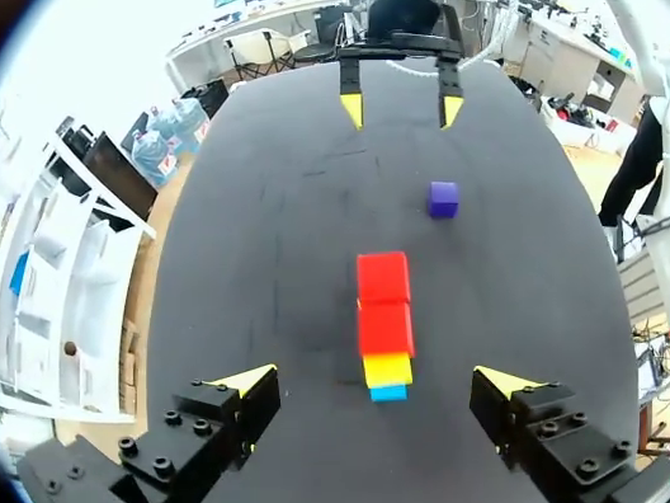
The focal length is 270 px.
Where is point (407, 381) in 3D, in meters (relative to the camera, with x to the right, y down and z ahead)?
(0.046, 0.085, 0.155)

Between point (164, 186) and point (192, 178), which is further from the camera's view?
point (164, 186)

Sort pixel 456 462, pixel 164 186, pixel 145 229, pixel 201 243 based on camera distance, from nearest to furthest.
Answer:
pixel 456 462 → pixel 201 243 → pixel 145 229 → pixel 164 186

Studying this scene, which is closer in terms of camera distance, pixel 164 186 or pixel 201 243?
pixel 201 243

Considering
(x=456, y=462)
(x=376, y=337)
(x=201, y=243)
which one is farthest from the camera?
(x=201, y=243)

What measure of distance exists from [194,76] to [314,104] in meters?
2.921

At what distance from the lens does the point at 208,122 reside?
5.800 feet

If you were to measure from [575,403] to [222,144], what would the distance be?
0.570 metres

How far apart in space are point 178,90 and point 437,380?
10.493ft

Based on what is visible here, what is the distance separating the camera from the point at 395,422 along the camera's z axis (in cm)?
21.3

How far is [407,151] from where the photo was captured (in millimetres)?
359

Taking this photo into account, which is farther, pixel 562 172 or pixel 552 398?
pixel 562 172

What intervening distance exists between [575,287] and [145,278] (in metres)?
1.892

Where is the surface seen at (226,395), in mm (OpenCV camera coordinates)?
(-35, 43, 69)

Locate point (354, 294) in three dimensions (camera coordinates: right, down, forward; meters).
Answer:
(0.021, 0.045, 0.280)

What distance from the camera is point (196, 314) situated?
0.307 metres

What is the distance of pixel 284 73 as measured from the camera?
569 millimetres

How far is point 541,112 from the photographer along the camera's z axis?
1234 millimetres

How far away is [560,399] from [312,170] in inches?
14.75

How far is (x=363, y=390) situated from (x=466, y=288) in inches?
5.94

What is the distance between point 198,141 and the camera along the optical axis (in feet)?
5.778

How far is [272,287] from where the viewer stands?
0.992 feet

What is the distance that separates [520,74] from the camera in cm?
132.7
